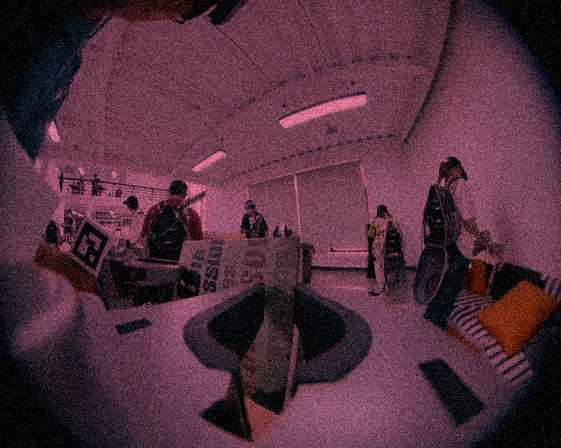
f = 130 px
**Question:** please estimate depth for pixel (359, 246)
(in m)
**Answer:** About 2.66 m from the camera.

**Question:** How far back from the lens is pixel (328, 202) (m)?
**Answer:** Maybe 2.96 m.

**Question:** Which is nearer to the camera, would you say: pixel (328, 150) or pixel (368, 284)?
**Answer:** Pixel (368, 284) sits closer.

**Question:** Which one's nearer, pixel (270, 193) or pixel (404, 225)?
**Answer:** Pixel (404, 225) is nearer the lens.

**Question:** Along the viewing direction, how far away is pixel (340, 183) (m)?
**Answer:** Approximately 2.80 m.

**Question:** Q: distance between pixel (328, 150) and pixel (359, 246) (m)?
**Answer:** It's about 2.26 m.

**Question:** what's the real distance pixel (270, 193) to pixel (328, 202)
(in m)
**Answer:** roughly 1.57 m

